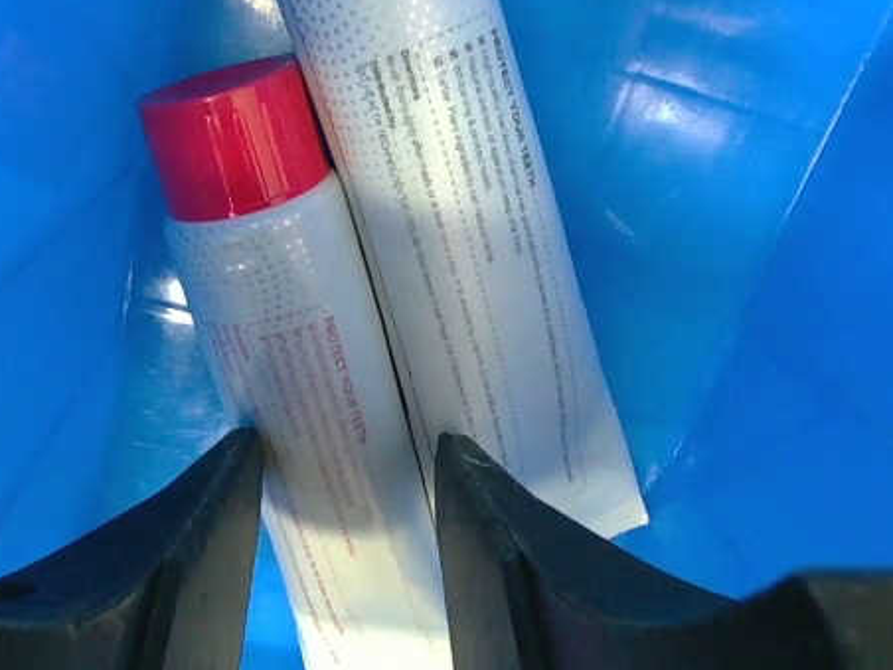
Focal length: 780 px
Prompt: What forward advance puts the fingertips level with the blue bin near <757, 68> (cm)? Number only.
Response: 5.0

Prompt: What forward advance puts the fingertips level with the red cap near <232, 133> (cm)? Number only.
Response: 1.9

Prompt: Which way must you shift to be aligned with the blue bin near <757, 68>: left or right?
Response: right

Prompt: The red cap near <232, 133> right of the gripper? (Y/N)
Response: N

